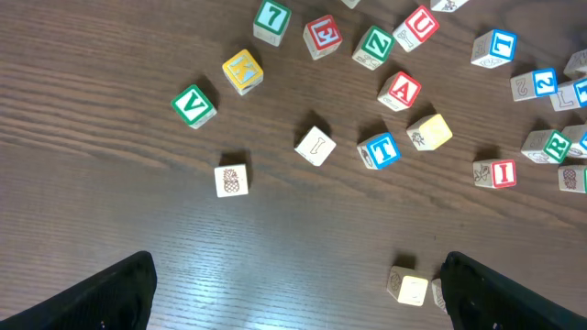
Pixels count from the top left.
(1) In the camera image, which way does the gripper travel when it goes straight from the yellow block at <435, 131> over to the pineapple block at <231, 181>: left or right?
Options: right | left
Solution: left
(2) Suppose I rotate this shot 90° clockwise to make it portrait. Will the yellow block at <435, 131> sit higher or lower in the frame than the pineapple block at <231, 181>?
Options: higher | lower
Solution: lower
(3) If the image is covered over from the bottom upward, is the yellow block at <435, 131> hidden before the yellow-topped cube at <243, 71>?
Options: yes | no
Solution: yes
